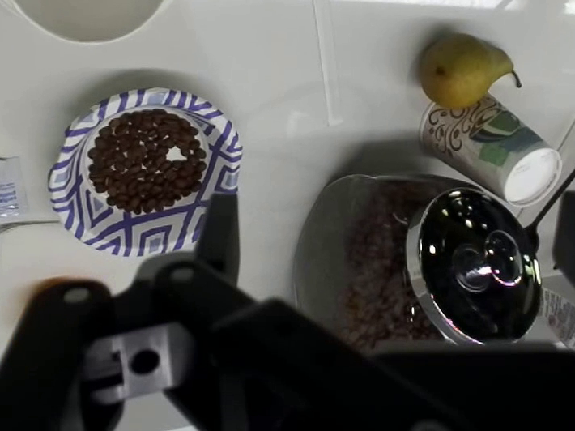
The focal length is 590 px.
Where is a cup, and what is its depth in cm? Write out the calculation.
Pixel: (476, 136)
Opposite edges: (430, 105), (555, 185)
Size in pixels = √((555 - 430)² + (185 - 105)²) = 148 px
Real size ≈ 13.1 cm
Distance = focal length × real size / size in pixels = 590 × 13.1 / 148 = 52.2 cm
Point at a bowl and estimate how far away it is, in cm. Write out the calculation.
Pixel: (124, 233)
Opposite edges: (57, 159), (237, 186)
Size in pixels = √((237 - 57)² + (186 - 159)²) = 182 px
Real size ≈ 14.2 cm
Distance = focal length × real size / size in pixels = 590 × 14.2 / 182 = 46.0 cm
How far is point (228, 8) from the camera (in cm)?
45.7
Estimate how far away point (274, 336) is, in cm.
9.0
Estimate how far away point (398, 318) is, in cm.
50.2
